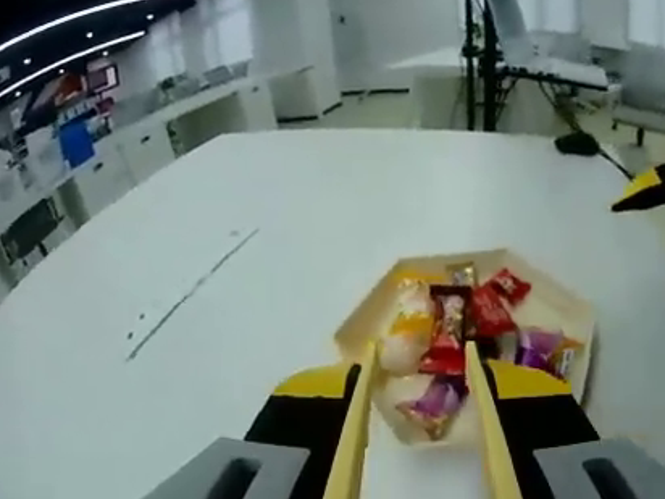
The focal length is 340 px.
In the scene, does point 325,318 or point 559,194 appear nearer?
point 325,318

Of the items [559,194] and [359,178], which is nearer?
[559,194]

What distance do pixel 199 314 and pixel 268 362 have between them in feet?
0.43

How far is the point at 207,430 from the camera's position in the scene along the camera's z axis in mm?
263

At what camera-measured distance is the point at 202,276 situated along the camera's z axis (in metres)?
0.45

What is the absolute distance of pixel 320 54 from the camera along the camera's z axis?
12.746 feet

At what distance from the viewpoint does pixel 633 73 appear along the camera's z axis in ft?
5.14

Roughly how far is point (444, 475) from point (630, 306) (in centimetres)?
24.6

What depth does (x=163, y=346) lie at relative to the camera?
1.174 ft

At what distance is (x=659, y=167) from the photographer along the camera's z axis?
0.17 m

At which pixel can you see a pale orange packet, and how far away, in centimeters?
(407, 330), 28.3 centimeters

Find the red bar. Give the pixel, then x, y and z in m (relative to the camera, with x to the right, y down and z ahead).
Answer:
(443, 338), at (0.082, 0.069, 0.246)

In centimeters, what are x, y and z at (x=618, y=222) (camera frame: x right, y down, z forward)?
(38.1, -3.0, 34.0)

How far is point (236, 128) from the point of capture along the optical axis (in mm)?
2900

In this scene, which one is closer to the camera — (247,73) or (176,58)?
(247,73)

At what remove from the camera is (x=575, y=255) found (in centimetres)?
32.0

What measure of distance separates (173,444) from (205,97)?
10.009ft

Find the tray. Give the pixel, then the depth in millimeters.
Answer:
[568,315], 245 millimeters

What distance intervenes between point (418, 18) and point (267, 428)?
4.74 m

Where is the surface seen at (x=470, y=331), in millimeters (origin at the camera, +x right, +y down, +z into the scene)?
(105, 66, 246)
